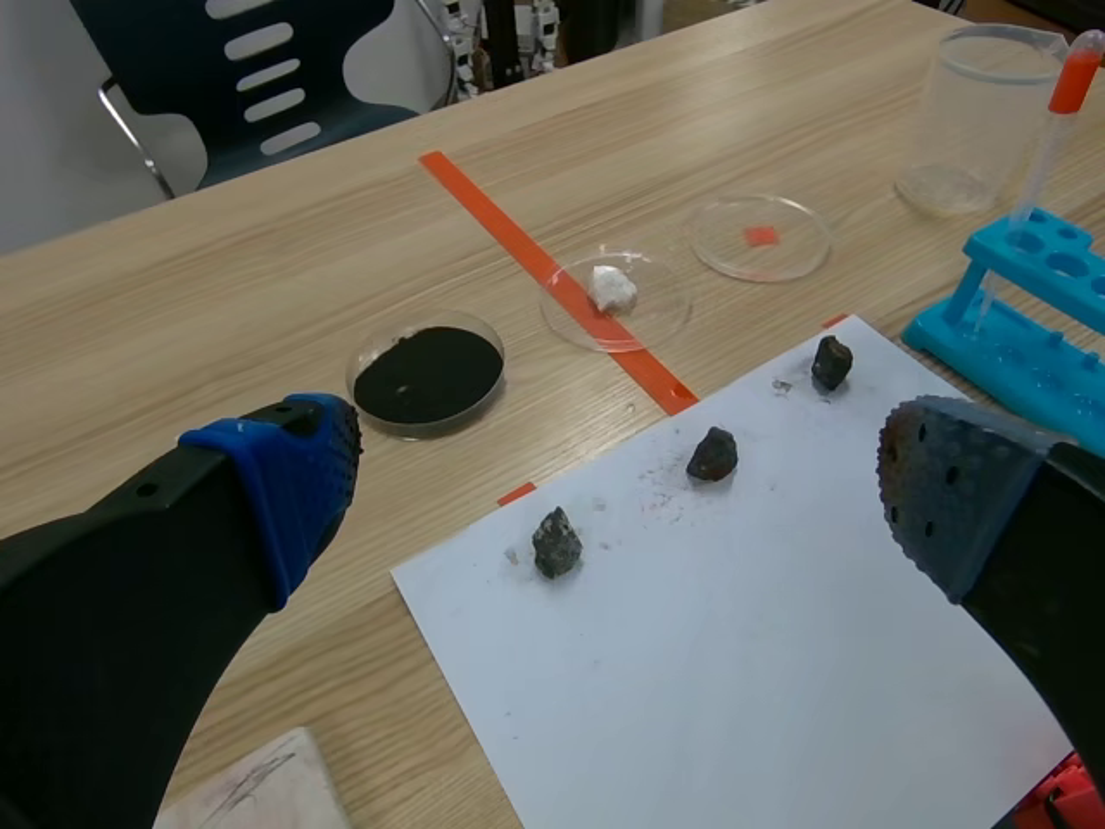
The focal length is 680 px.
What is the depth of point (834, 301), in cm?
41.1
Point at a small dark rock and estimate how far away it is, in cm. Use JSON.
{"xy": [715, 456], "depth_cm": 32.4}
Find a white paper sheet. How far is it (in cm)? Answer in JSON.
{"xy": [746, 664], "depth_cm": 27.6}
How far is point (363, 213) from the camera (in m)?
0.496
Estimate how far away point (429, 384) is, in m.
0.380
